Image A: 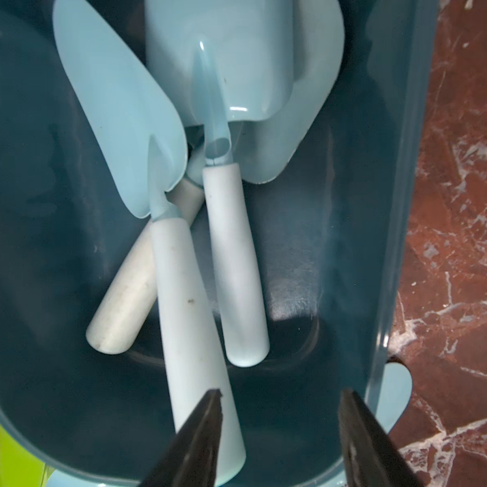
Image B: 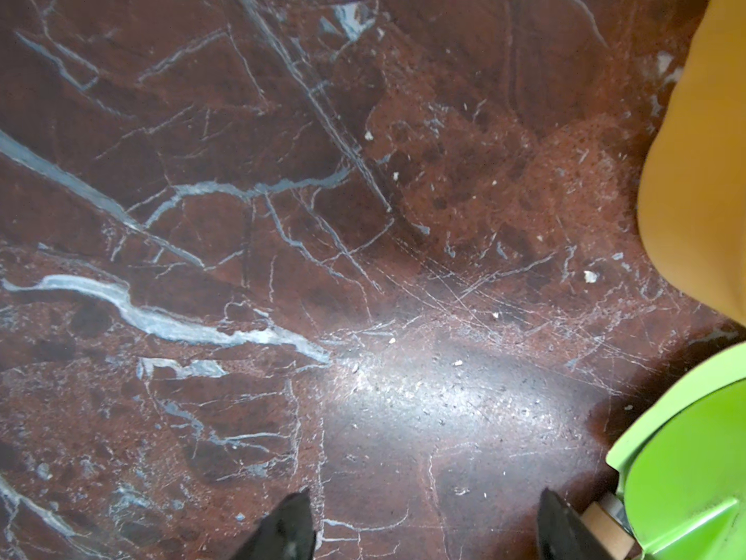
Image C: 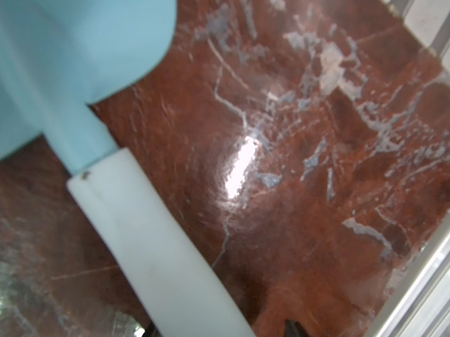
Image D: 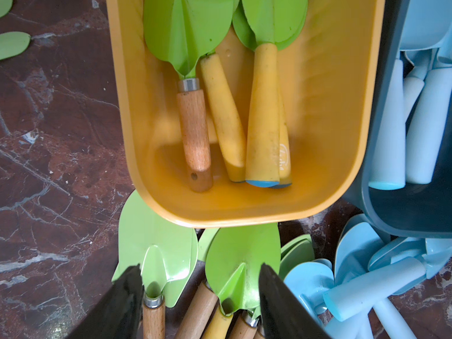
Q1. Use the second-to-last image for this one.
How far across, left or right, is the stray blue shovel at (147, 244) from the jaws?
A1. Left by 0.8 inches.

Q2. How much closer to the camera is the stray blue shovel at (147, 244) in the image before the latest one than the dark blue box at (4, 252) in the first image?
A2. 2.3 inches.

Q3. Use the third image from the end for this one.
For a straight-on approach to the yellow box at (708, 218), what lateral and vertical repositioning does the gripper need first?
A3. Right by 2.9 inches, up by 2.6 inches.

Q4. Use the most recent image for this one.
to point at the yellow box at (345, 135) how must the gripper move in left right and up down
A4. Right by 4.4 inches, up by 1.5 inches.

